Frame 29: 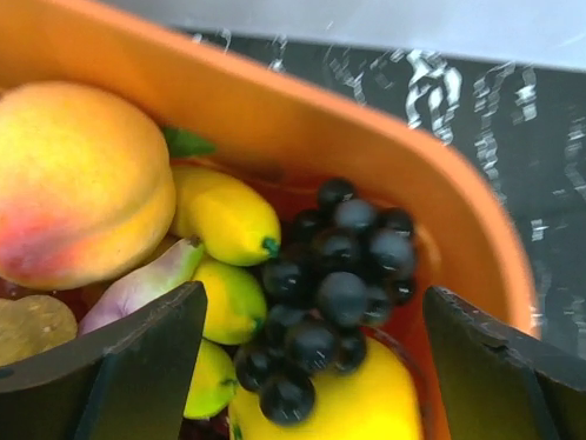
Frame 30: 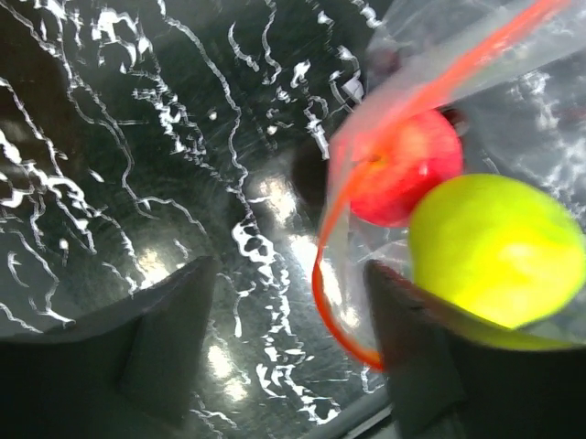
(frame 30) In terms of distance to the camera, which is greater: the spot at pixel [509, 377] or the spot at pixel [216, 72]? spot at pixel [216, 72]
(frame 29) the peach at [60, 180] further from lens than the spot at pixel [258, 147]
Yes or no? No.
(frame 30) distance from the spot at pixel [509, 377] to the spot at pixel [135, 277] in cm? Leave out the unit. 28.9
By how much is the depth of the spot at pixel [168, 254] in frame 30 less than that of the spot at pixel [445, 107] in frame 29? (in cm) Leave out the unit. 4.8
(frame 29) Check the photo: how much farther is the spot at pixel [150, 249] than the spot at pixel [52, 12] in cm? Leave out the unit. 3.8
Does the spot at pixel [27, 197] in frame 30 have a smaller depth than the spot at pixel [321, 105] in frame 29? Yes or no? No.
